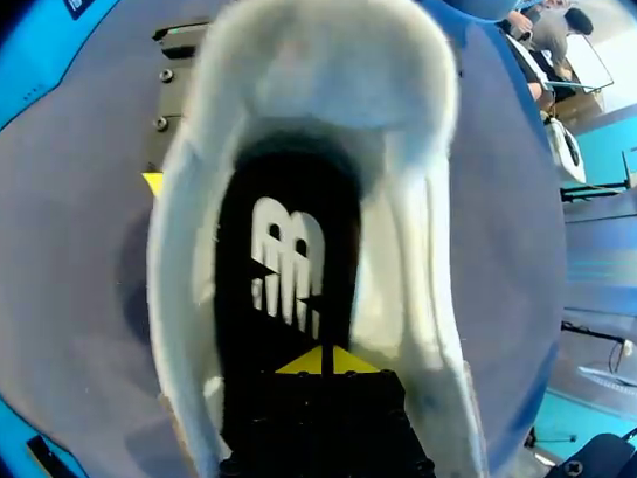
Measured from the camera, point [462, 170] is 177 millimetres away.
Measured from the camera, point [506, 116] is 203 millimetres away.
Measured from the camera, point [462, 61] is 198 millimetres away.
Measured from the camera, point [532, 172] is 205 millimetres away.
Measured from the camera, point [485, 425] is 168 millimetres away.
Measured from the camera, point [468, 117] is 186 millimetres away.
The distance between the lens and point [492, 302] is 174 millimetres.
